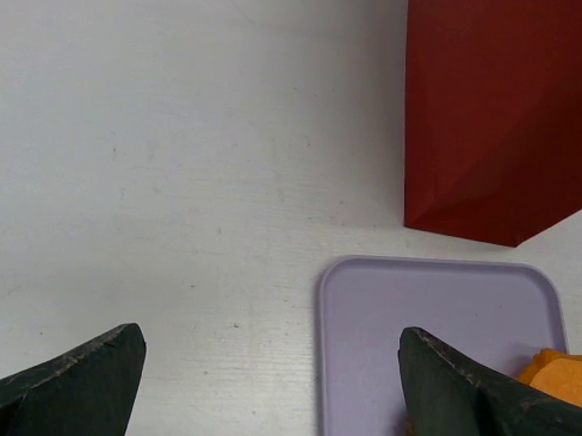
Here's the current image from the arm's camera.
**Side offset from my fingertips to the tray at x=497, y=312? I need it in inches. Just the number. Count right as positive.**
7.5

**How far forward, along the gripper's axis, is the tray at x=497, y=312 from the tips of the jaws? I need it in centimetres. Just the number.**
16.1

